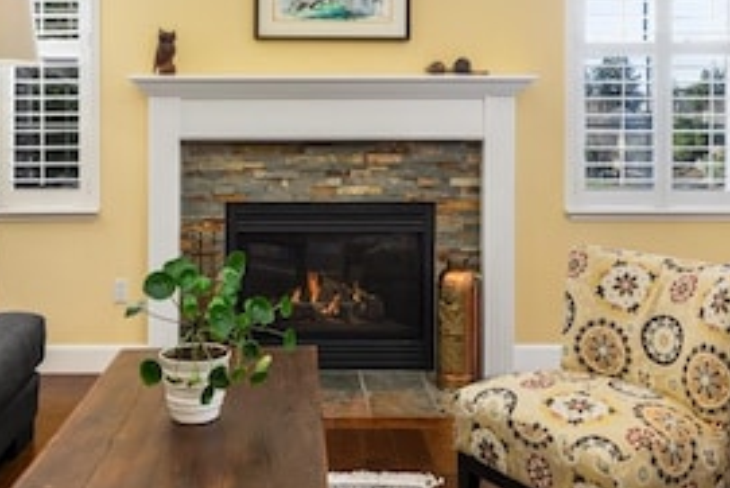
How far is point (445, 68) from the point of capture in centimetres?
429

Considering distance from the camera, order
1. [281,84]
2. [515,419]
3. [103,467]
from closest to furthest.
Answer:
[103,467] < [515,419] < [281,84]

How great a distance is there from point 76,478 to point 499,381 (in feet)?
4.67

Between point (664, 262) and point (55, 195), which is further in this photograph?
point (55, 195)

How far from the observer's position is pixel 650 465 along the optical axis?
2.41m

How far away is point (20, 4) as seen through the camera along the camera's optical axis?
344 cm

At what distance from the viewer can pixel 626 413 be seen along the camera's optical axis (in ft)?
8.23

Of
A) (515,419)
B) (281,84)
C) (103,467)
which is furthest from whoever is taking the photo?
(281,84)

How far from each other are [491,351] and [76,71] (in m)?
2.45

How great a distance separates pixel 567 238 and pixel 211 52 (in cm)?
199

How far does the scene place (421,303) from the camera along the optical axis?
451cm

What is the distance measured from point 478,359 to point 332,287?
2.63ft

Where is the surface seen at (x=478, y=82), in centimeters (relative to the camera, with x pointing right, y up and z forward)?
(53, 78, 418)

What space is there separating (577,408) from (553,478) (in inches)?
8.0

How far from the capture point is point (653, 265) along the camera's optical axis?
2.78m

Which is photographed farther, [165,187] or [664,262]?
[165,187]

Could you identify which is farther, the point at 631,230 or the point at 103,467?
the point at 631,230

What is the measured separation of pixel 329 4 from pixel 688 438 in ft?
8.67

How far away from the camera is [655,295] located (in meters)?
2.72

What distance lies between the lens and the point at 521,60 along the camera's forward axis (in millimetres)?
4349

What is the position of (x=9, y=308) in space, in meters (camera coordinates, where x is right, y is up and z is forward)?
(-1.77, -0.32, 4.31)

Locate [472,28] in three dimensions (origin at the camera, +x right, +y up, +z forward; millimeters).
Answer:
(528, 1074, 4319)

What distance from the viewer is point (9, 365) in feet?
9.61
